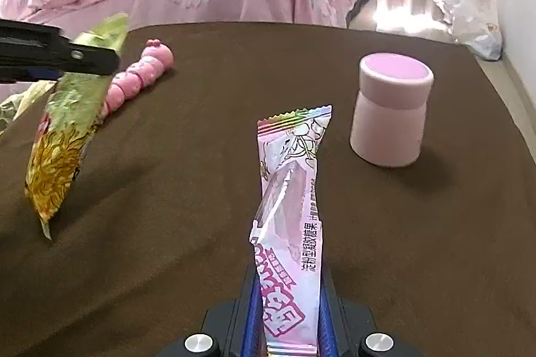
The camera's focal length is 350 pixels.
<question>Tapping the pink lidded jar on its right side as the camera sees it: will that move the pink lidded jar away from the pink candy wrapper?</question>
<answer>no</answer>
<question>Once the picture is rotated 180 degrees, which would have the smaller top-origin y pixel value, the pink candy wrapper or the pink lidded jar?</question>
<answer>the pink candy wrapper</answer>
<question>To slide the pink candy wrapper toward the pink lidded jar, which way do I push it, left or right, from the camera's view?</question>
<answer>right</answer>
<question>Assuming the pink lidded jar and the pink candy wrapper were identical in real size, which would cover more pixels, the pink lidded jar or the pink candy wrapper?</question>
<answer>the pink candy wrapper</answer>
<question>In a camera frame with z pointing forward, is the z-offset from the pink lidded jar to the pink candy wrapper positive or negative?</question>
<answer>negative</answer>
